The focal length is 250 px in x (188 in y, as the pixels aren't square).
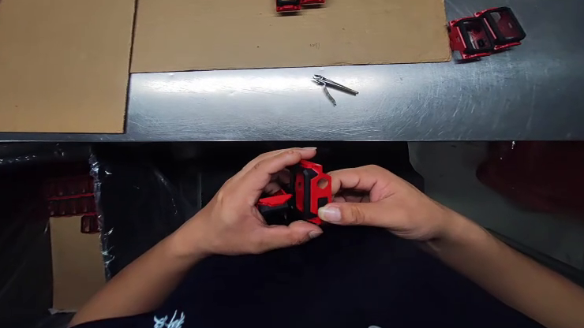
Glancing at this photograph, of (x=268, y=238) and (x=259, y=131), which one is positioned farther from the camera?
(x=259, y=131)

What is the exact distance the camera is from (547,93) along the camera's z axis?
315 millimetres

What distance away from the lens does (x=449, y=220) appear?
0.812 ft

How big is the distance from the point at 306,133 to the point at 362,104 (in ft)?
0.28

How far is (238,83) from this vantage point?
0.29m

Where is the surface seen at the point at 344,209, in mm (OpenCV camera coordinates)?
(39, 45, 224)

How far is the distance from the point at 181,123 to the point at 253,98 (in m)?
0.10

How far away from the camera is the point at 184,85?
29.6cm

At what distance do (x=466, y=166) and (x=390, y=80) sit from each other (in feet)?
3.62

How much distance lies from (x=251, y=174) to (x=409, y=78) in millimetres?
247

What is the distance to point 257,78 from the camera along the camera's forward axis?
0.966ft

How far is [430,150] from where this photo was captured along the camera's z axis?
1.20 meters

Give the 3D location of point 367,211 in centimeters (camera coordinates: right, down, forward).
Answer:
(5.7, 4.6, 22.4)

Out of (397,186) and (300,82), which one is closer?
(397,186)

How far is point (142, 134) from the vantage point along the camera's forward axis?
0.31 meters

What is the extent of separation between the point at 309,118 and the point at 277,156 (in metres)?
0.12

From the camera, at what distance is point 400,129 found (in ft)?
1.04

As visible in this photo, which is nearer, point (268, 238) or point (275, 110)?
point (268, 238)

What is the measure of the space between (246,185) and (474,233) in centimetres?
20.3

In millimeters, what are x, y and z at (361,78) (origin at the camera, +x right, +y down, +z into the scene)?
(87, -139, 299)

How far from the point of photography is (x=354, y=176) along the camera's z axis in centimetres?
24.1
